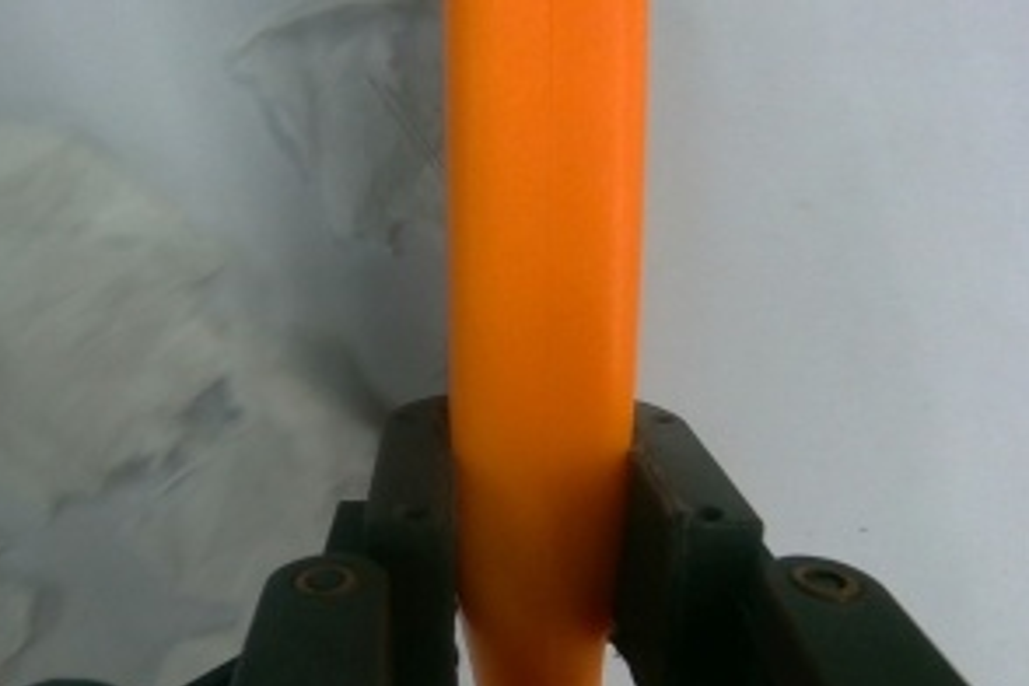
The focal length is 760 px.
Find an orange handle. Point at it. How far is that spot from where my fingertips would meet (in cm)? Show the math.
Where the fingertips would meet: pixel (520, 463), depth ≈ 11.2 cm
Orange handle: pixel (547, 57), depth ≈ 7.8 cm
Forward = object depth - fingertip depth = 7.8 - 11.2 = -3.4 cm
Right of the fingertips ≈ 0.0 cm
Down from the fingertips ≈ -4.4 cm
Distance = sqrt(forward^2 + right^2 + down^2) = sqrt((-3.4)^2 + 0.0^2 + (-4.4)^2) = 5.6 cm
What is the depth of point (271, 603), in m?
0.07
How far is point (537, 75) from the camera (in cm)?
7.9
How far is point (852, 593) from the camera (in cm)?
7.0
